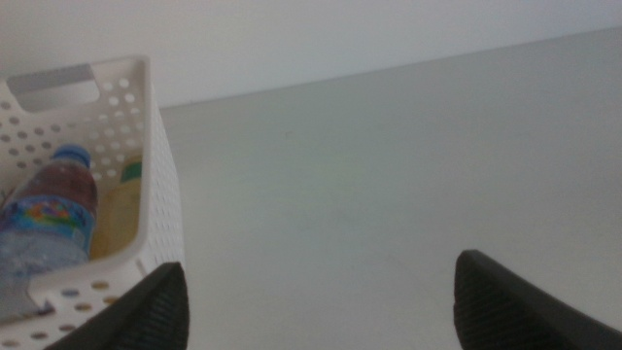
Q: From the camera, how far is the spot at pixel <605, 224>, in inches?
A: about 15.5 in
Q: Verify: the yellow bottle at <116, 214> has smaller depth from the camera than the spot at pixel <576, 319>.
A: no
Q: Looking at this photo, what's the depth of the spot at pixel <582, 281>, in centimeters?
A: about 34.9 cm
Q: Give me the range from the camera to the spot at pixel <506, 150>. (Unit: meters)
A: about 0.487 m
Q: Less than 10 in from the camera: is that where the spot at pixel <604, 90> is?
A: no
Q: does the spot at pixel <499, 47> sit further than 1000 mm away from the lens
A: no
